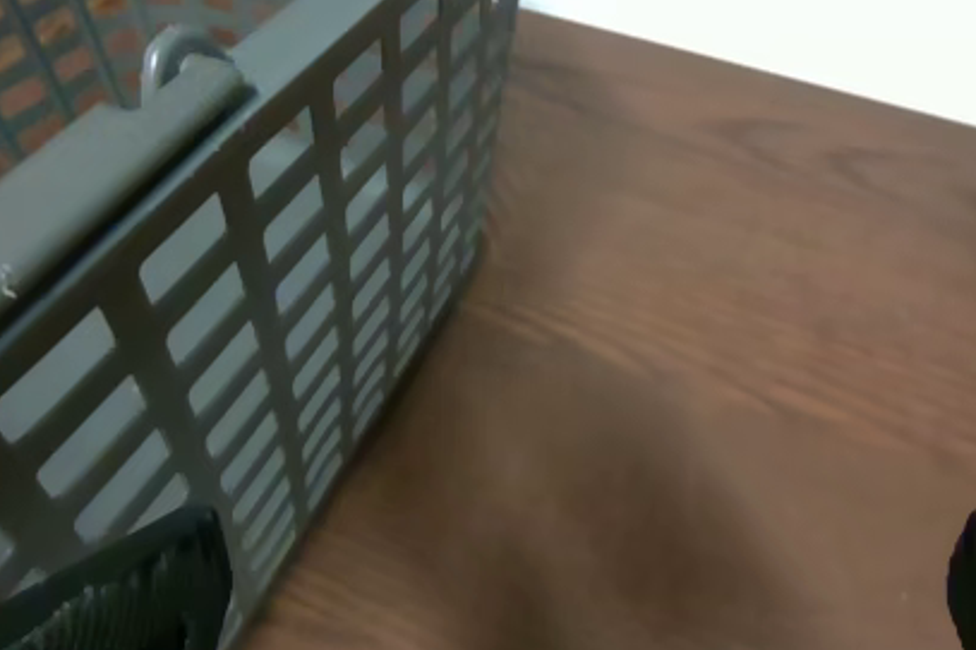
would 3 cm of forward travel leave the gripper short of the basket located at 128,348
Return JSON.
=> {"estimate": true}
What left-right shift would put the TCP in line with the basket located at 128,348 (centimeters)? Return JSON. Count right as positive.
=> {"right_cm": -9.3}
